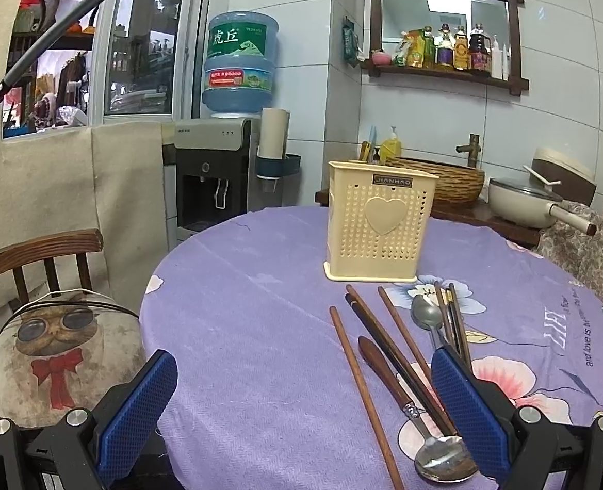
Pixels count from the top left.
(1) Along the viewing direction, how far away is point (x=563, y=212)?
Solution: 0.696 metres.
(2) Point (x=388, y=197) to point (x=408, y=95), how far?
Solution: 1.159 metres.
(3) Point (x=56, y=119) is it farther from camera than point (x=421, y=37)? (Y/N)
Solution: N.
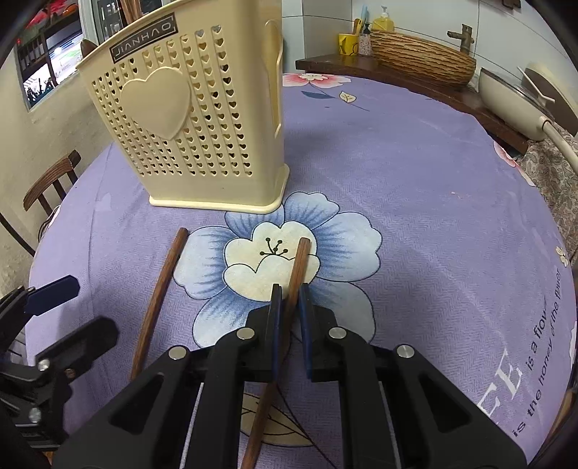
(4) Along the viewing direction, how far away is point (x=467, y=281)?
Solution: 0.117 metres.
(5) Point (x=163, y=319) to point (x=256, y=404), how far?
Solution: 0.080 metres.
(6) Point (x=163, y=319) is it farther from camera than point (x=256, y=404)? (Y/N)
Solution: Y.
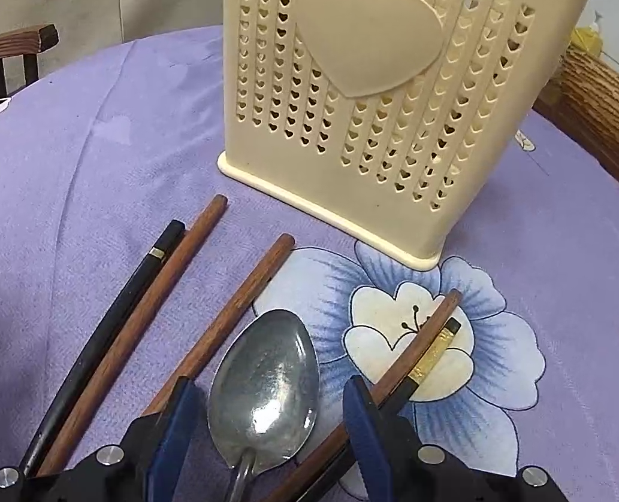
(7) Along the viewing direction, how far away is point (x=520, y=233)?
Solution: 0.225 metres.
(8) Point (x=36, y=72) to point (x=121, y=249), how far?
Solution: 0.530 metres.
(9) Point (x=36, y=72) is it farther from camera than point (x=441, y=493)? (Y/N)
Solution: Y.
